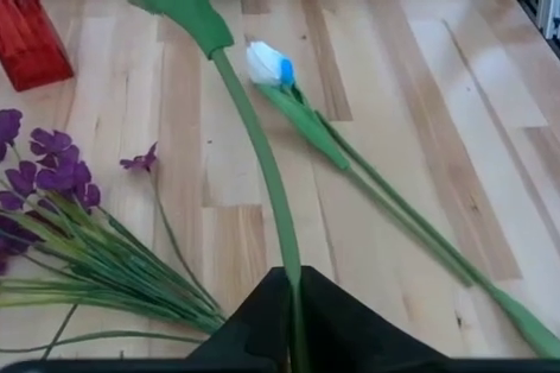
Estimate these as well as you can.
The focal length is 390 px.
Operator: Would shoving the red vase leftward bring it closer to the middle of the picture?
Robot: No
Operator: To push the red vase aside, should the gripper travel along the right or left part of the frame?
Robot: Left
